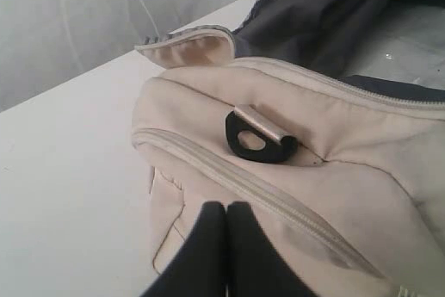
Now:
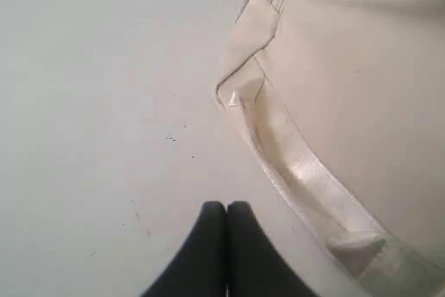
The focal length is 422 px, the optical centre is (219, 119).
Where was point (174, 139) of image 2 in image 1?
out of view
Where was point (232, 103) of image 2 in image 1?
hidden
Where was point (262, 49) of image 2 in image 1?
[179, 217]
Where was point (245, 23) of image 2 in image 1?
[158, 196]
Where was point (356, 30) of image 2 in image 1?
hidden
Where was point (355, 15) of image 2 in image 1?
hidden
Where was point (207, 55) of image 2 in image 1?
[134, 223]
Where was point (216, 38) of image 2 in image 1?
[137, 201]
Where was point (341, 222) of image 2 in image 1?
out of view
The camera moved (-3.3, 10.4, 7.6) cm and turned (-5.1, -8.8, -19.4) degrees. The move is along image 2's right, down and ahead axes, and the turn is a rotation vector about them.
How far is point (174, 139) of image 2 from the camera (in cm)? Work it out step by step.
Match in image 1: out of view, so can't triangulate
Depth by eye ~ 32.1 cm
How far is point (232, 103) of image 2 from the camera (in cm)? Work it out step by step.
Match in image 1: hidden, so can't triangulate
Depth by eye ~ 31.1 cm
